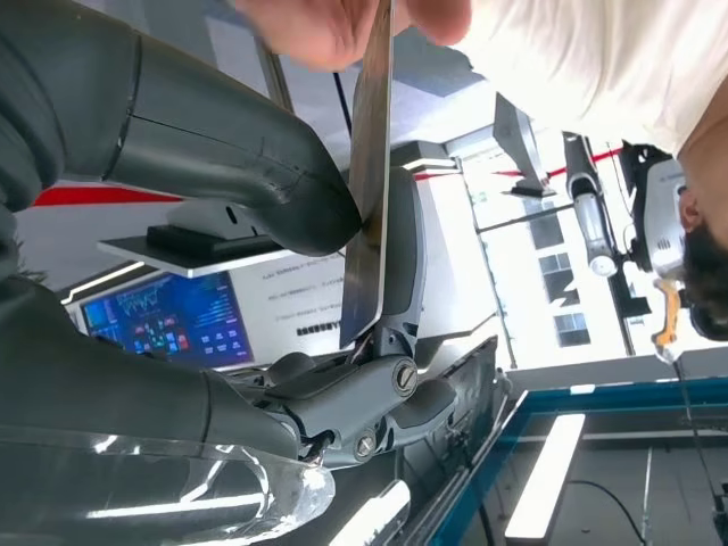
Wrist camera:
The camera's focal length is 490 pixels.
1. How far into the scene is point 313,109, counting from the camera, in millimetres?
Roughly 3663 millimetres.
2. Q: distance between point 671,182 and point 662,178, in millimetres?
Roughly 31 millimetres.
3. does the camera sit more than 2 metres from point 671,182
Nope.
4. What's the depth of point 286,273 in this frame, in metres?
Roughly 6.462 metres.
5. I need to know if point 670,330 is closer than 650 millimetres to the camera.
Nope.
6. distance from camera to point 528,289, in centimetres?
Roughly 622.2 centimetres.
